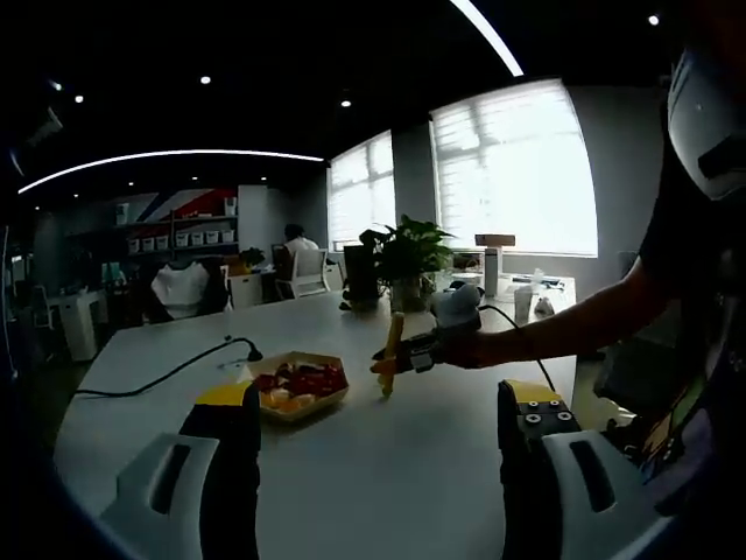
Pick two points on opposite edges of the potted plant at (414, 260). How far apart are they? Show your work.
True size ~ 29.7 cm
Edges: (377, 278), (445, 246)
Apparent size = sqrt((445 - 377)**2 + (278 - 246)**2) = 75 px
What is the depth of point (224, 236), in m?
3.999
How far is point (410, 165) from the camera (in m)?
2.745
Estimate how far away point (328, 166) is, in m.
4.079
